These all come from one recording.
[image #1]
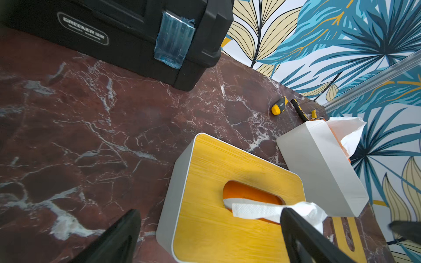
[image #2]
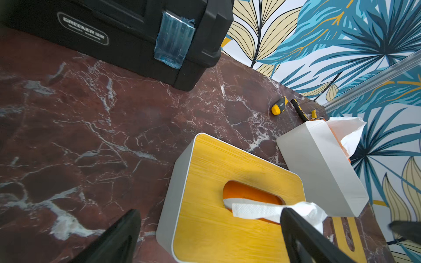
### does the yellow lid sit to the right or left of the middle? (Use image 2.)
right

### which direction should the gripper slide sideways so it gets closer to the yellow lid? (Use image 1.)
right

